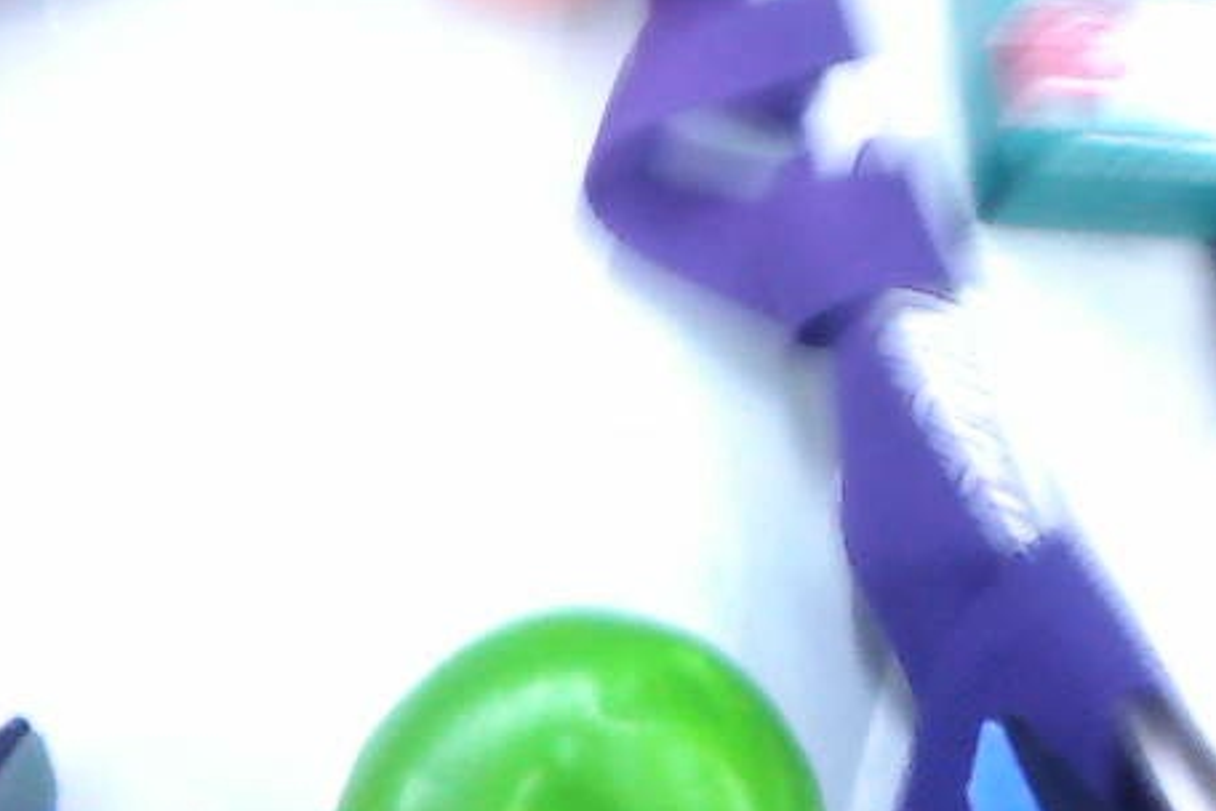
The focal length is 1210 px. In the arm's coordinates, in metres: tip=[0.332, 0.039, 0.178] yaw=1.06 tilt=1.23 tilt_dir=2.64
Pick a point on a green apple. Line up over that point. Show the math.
Green apple: at (574, 774)
Where the gripper would land: below the picture
Offset right in the picture ≈ -0.001 m
Offset up in the picture ≈ 0.022 m
Picture right, in the arm's axes = (cos(yaw), sin(yaw)) = (cos(1.06), sin(1.06)) = (0.489, 0.872)
Picture up, in the arm's axes = (-sin(yaw), cos(yaw)) = (-0.872, 0.489)
Move = offset right · picture right + offset up · picture up = -0.001 · (0.489, 0.872) + 0.022 · (-0.872, 0.489) = (-0.020, 0.010) m
Target = tip + move = (0.332, 0.039) + (-0.020, 0.010) = (0.312, 0.049) m
Distance to move = √((-0.020)² + 0.010²) = 0.022 m
Lined up to begin with (within 0.02 m)? 0.022 ≥ 0.02, so no
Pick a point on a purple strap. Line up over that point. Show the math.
Purple strap: at (828, 214)
Where the gripper would land: below the picture
Offset right in the picture ≈ 0.045 m
Offset up in the picture ≈ 0.132 m
Picture right, in the arm's axes = (cos(yaw), sin(yaw)) = (cos(1.06), sin(1.06)) = (0.489, 0.872)
Picture up, in the arm's axes = (-sin(yaw), cos(yaw)) = (-0.872, 0.489)
Move = offset right · picture right + offset up · picture up = 0.045 · (0.489, 0.872) + 0.132 · (-0.872, 0.489) = (-0.093, 0.104) m
Target = tip + move = (0.332, 0.039) + (-0.093, 0.104) = (0.239, 0.143) m
Distance to move = √((-0.093)² + 0.104²) = 0.140 m
Lined up to begin with (within 0.02 m)? 0.140 ≥ 0.02, so no
